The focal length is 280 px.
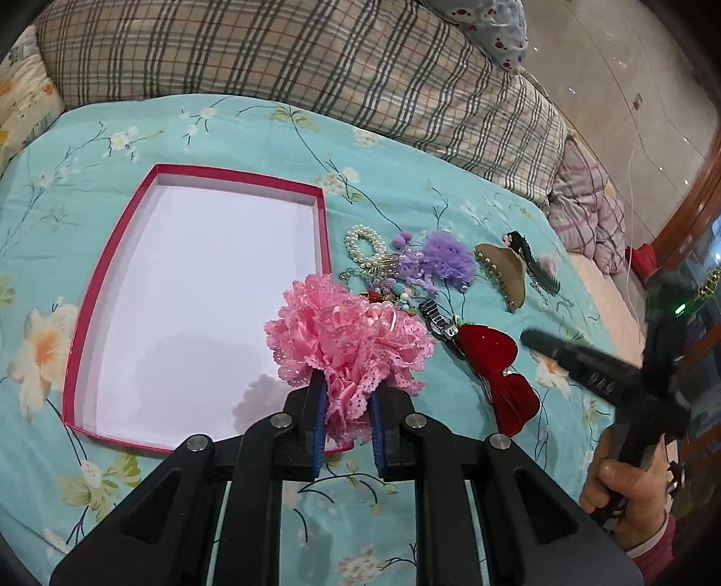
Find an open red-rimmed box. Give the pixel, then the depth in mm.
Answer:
(322, 226), 296 mm

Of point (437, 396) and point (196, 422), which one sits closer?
point (196, 422)

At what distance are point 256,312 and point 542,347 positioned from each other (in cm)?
24.6

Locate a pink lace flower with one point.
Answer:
[347, 343]

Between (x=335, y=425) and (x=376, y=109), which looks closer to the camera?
(x=335, y=425)

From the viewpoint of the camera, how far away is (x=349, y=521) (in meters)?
0.152

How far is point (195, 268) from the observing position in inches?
9.09

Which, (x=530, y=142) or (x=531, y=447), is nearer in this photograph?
(x=531, y=447)

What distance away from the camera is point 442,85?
43.1 cm

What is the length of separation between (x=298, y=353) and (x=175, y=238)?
8.29 inches

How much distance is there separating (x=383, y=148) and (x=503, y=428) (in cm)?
46.2

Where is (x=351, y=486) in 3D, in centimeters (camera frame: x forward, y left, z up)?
(17.0, -0.3, -14.0)

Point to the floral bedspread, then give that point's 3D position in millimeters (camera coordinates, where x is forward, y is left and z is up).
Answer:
(225,126), at (317, 173, 241)

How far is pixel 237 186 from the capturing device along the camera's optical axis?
0.295m

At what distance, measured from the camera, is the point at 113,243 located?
0.597 ft

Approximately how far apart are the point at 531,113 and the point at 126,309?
909 millimetres

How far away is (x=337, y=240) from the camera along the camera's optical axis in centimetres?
33.5

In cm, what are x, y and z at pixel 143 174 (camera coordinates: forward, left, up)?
(24.8, 24.9, 14.8)

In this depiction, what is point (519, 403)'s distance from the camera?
0.745ft

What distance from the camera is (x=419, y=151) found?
1.636ft
